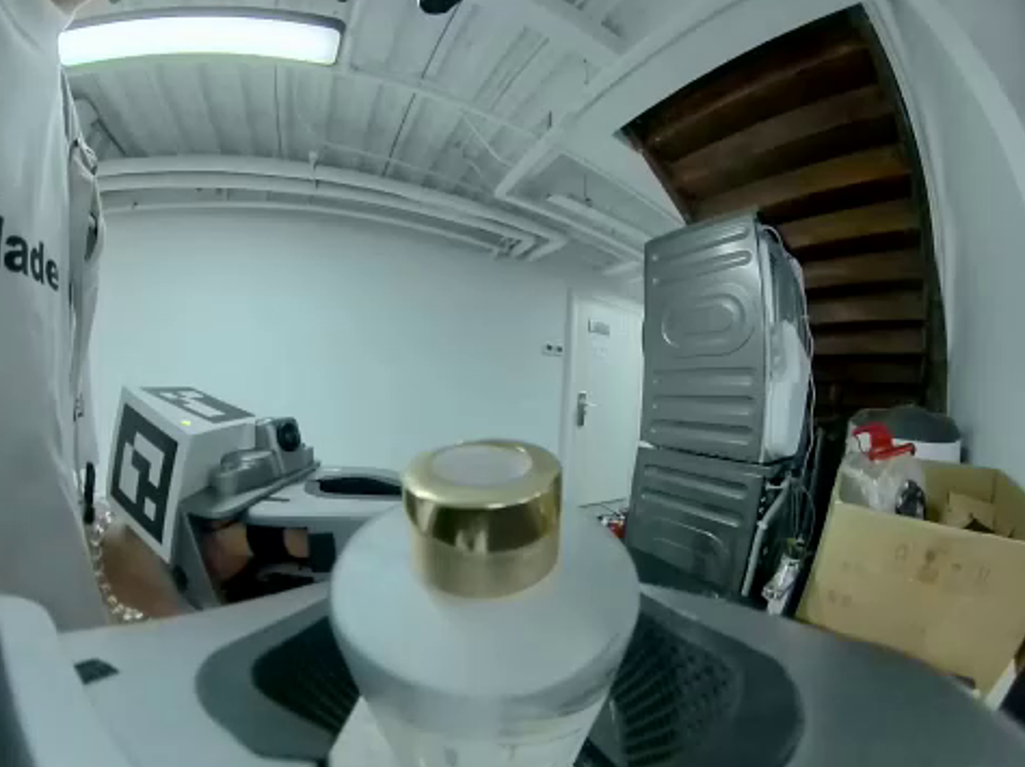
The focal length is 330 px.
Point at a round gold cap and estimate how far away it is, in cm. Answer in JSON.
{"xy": [481, 504], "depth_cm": 5.2}
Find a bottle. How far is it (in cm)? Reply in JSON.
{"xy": [485, 612], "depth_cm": 5.6}
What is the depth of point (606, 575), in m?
0.067
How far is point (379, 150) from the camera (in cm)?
161.5
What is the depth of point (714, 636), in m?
0.049
